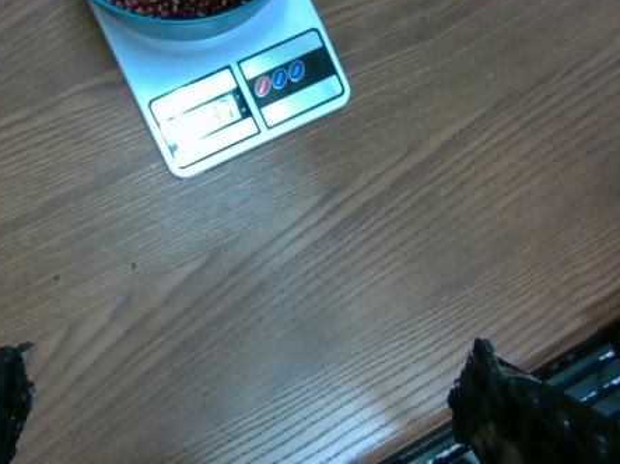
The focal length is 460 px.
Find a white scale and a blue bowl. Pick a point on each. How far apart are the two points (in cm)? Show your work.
White scale: pixel (230, 88), depth ≈ 34.0 cm
Blue bowl: pixel (189, 31), depth ≈ 28.5 cm
Difference across the image ≈ 3.1 cm
Depth difference = 34.0 - 28.5 = 5.5 cm
Straight-line distance = √(difference across the image² + depth difference²) = √(3.1² + 5.5²) = 6.3 cm
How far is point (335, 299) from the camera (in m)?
0.354
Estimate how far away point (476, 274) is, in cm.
36.2
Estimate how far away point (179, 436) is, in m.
0.339
